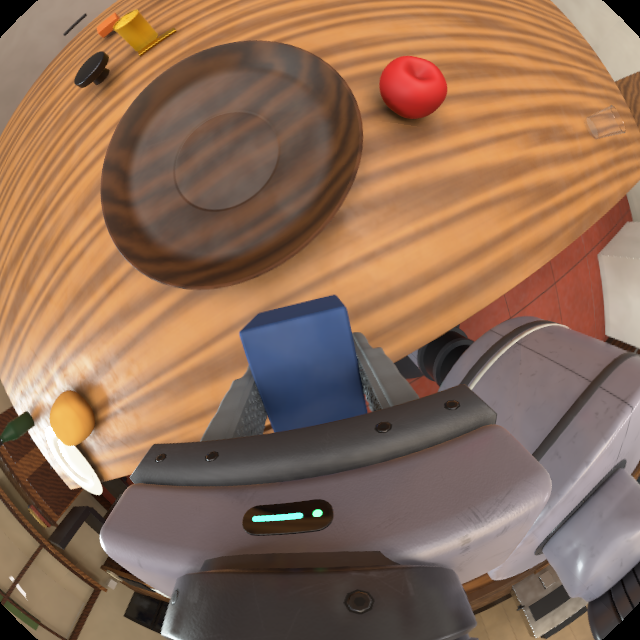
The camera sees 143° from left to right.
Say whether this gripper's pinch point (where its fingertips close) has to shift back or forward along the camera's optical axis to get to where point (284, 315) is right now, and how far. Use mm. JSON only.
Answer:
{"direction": "back", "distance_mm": 41}

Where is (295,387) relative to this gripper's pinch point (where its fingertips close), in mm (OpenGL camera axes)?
(-6, -9, 46)

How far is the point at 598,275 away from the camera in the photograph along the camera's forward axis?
1.09 m

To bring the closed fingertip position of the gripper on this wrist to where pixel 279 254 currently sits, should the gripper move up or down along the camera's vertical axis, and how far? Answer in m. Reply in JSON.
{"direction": "up", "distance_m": 0.100}

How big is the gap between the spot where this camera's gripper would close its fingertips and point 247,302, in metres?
0.19

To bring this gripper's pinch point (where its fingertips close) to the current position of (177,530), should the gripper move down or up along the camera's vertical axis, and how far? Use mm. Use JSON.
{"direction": "down", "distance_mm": 18}

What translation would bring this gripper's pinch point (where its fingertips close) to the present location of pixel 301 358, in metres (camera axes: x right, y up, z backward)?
(-0.002, 0.008, 0.050)

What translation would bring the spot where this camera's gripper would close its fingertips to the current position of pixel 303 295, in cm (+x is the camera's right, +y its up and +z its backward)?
(-1.5, 6.0, -15.4)

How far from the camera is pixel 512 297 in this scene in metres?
1.14

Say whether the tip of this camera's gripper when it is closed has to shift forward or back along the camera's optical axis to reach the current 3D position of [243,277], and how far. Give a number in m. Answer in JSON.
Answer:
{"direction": "forward", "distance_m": 0.085}

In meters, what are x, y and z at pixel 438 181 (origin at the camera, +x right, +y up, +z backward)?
(0.167, 0.195, -0.300)

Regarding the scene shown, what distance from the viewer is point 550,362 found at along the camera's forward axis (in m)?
0.20

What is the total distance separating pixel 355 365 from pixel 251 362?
0.06m

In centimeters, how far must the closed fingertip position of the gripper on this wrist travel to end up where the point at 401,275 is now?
20.8

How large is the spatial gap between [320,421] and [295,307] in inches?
2.82

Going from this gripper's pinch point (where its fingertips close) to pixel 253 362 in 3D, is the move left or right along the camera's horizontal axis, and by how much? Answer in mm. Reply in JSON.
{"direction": "left", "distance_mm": 28}

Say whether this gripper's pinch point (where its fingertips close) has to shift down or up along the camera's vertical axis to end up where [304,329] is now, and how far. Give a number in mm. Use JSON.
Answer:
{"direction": "up", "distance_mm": 23}

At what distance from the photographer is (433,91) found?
0.20 metres

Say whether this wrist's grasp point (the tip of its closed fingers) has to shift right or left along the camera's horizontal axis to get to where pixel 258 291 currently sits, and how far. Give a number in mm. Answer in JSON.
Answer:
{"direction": "left", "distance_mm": 75}

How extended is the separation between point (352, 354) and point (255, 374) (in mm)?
53
